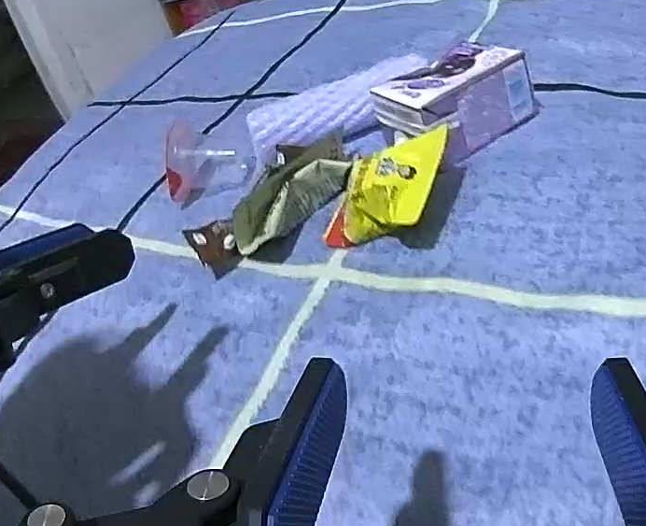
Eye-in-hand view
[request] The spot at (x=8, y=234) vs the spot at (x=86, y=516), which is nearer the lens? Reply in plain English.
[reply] The spot at (x=86, y=516) is in front.
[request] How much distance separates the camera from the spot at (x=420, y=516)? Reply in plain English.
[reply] About 16.1 centimetres from the camera.
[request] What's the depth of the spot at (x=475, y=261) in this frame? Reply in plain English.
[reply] 22.6 centimetres, roughly.
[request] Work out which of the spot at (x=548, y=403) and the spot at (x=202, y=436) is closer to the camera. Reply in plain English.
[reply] The spot at (x=548, y=403) is the nearer one.
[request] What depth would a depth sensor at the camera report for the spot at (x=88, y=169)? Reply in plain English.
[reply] Roughly 43.9 centimetres.
